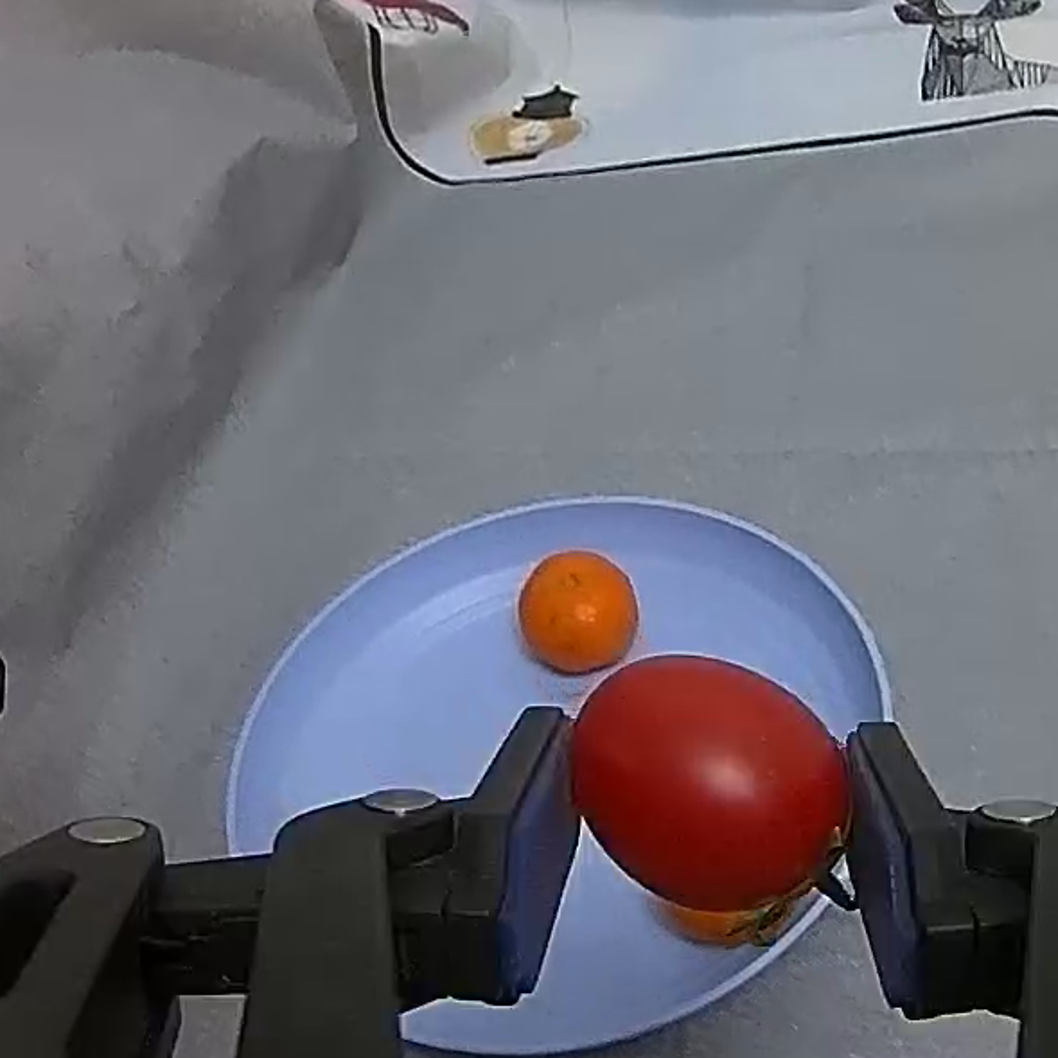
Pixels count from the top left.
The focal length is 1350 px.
Checking the red tomato at pixel (710, 780) against the orange at pixel (581, 602), the farther from the camera turns out to be the orange.
A grasp on the orange at pixel (581, 602) requires a jaw opening of about 0.037 metres.
The segment joining the orange at pixel (581, 602) and the red tomato at pixel (710, 780) has a length of 0.287 metres.
